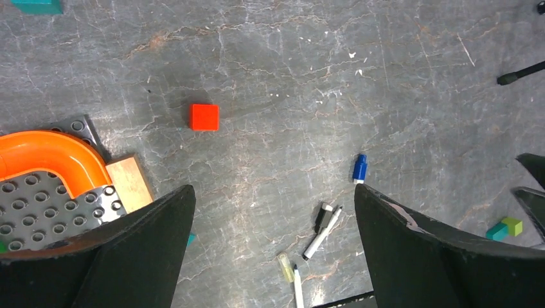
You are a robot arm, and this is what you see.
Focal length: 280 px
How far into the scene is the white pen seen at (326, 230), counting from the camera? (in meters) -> About 0.370m
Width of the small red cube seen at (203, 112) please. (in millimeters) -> About 27mm
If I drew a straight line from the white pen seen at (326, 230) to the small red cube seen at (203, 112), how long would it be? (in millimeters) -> About 222mm
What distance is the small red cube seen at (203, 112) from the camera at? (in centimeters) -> About 26.7cm
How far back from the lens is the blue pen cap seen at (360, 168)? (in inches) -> About 14.8in
